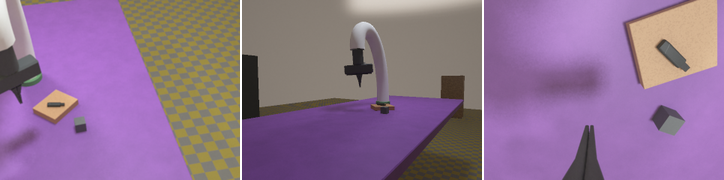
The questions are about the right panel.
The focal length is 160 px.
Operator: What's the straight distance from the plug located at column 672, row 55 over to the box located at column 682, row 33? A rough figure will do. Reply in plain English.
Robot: They're about 3 centimeters apart.
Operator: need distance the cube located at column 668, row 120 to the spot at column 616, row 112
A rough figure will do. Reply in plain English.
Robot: Roughly 8 centimeters in a straight line.
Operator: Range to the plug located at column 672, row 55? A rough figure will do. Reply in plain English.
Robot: Looks like 20 centimeters.
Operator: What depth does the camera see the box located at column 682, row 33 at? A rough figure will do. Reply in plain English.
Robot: It's about 20 centimeters away.
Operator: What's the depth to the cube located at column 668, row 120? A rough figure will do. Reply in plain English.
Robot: Its depth is about 24 centimeters.
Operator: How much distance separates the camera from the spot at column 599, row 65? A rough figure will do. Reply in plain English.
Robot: Approximately 23 centimeters.
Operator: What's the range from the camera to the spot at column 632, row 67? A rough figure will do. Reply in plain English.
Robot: 23 centimeters or so.
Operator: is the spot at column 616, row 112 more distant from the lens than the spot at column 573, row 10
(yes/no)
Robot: yes
